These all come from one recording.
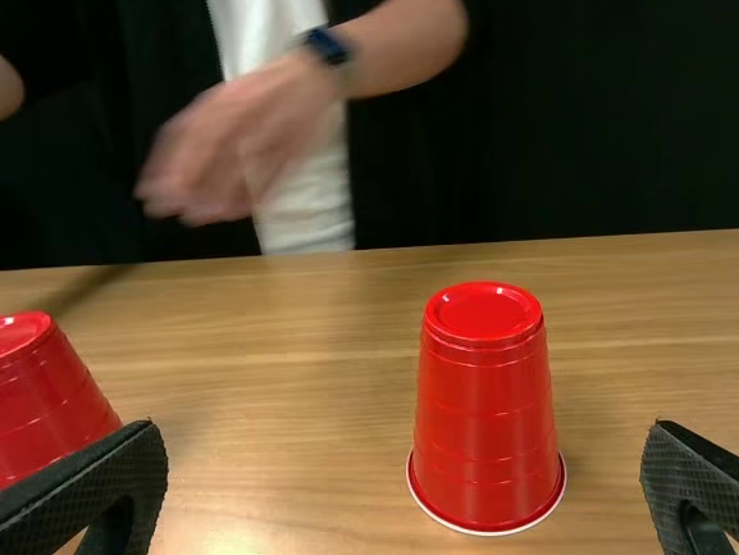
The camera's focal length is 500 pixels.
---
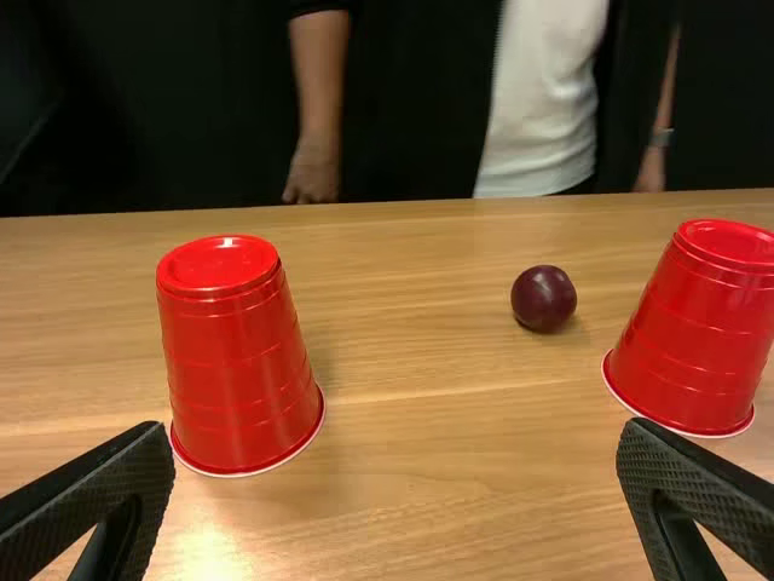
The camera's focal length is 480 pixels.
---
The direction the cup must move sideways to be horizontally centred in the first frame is left.
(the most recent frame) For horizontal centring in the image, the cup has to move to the right.
